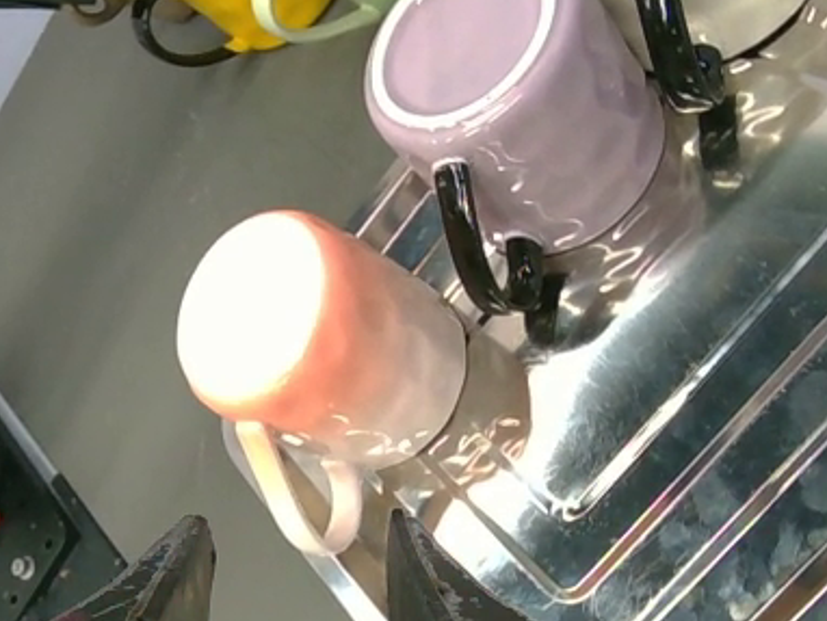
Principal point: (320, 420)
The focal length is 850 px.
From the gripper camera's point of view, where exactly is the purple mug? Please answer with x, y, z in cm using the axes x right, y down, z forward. 5.9, -10.6, 26.9
